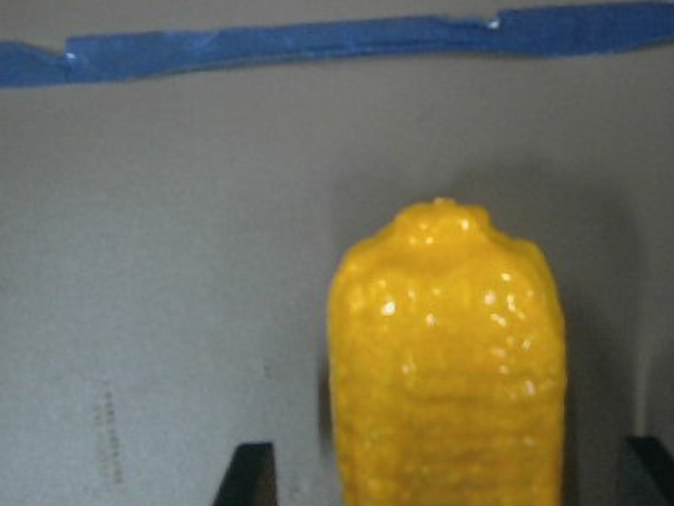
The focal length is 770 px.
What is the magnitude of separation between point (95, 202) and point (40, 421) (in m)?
0.050

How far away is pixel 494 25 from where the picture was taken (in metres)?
0.149

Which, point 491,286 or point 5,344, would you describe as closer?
point 491,286

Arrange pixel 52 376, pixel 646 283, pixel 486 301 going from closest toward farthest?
pixel 486 301
pixel 646 283
pixel 52 376

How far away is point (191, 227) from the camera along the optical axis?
166 mm

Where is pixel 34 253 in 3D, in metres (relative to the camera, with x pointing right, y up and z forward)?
(-0.065, 0.000, 0.172)

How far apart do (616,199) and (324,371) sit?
7.0cm

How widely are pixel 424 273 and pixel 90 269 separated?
7.8 centimetres

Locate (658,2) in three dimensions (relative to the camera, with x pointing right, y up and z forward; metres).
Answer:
(0.063, 0.049, 0.144)

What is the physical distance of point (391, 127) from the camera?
0.156 meters

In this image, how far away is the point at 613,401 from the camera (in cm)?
15.8

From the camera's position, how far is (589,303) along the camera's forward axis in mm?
155

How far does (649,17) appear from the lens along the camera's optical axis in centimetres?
14.4

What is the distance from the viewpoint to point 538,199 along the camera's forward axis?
0.503 feet

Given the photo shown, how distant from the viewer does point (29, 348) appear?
0.176m

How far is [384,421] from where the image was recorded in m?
0.135

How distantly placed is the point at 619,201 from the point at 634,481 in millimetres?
53

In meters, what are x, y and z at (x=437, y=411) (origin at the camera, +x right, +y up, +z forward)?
(0.017, -0.027, 0.133)

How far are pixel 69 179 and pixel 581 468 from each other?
124mm

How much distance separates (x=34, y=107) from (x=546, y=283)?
0.112 m

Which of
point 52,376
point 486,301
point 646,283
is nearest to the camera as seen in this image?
point 486,301

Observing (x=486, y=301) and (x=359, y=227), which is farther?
(x=359, y=227)
